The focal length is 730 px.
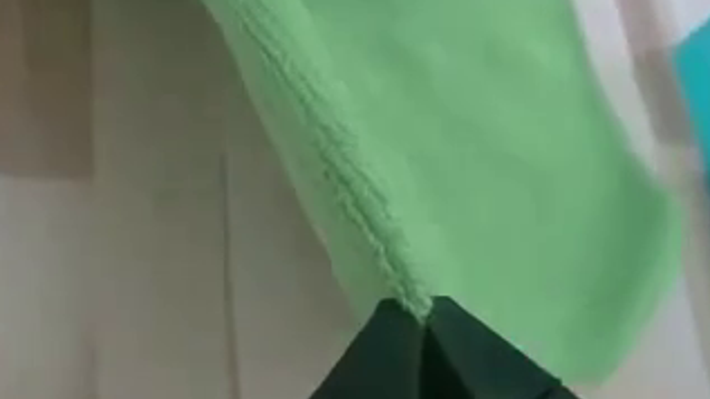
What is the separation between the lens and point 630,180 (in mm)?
326

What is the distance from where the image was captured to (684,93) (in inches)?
14.66

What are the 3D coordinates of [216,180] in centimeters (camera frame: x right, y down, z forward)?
(-4.6, -0.6, 23.5)

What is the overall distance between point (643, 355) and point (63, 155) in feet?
0.78

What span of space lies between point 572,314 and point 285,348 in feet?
0.41

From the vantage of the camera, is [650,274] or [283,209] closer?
[283,209]

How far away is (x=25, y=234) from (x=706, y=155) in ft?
1.03

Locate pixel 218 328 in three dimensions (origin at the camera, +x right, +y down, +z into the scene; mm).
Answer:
(-42, 40, 221)

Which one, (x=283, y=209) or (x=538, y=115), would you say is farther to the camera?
(x=538, y=115)

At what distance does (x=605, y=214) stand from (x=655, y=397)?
0.256 ft

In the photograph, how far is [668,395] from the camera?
30.3 centimetres

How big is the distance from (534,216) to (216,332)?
14.1cm

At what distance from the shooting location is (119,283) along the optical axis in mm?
211

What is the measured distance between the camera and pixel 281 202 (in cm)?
24.4

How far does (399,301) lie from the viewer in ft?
0.35

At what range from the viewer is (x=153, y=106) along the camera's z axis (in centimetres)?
23.2

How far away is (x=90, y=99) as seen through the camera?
22.3 cm

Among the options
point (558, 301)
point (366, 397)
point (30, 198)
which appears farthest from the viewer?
point (558, 301)

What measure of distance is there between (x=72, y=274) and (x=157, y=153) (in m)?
0.05

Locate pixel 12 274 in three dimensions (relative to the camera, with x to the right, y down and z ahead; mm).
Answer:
(-95, 21, 197)

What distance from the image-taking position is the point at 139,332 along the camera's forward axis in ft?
0.69

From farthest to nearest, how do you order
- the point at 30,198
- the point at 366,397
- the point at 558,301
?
the point at 558,301 → the point at 30,198 → the point at 366,397

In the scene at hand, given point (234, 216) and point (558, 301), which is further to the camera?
point (558, 301)
